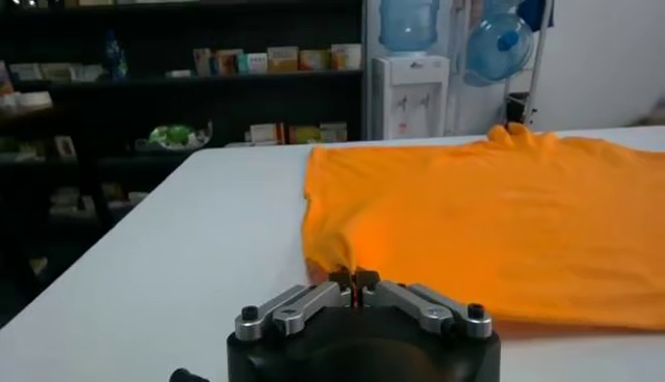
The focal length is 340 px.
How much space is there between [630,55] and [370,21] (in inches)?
59.36

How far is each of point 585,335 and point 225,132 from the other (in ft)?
6.333

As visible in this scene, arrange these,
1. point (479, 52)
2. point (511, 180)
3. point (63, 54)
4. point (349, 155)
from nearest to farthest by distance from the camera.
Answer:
point (511, 180)
point (349, 155)
point (479, 52)
point (63, 54)

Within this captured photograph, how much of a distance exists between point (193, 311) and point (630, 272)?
1.204 feet

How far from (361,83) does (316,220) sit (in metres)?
1.504

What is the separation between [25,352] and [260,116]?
1760mm

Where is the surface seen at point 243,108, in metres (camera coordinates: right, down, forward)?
(-0.508, -0.473, 1.882)

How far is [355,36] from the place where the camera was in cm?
176.5

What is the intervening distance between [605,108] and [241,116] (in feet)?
7.075

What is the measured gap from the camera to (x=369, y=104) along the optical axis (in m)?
1.794

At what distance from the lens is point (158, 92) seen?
5.987 feet

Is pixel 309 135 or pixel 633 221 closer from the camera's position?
pixel 633 221

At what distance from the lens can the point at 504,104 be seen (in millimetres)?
1955

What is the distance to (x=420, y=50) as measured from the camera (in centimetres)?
157.3

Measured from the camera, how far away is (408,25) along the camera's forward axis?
4.958 ft

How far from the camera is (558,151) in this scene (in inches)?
22.51

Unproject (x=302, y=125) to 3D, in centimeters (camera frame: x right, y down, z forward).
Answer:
(-18.6, -39.1, 193.6)

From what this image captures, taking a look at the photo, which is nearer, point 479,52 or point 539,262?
point 539,262

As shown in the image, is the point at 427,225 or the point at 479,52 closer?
the point at 427,225

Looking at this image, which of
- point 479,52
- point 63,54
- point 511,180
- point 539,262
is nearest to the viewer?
point 539,262

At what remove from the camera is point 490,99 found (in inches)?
76.51

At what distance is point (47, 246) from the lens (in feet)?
5.920

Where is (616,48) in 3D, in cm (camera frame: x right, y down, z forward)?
(157.3, -81.6, 189.1)
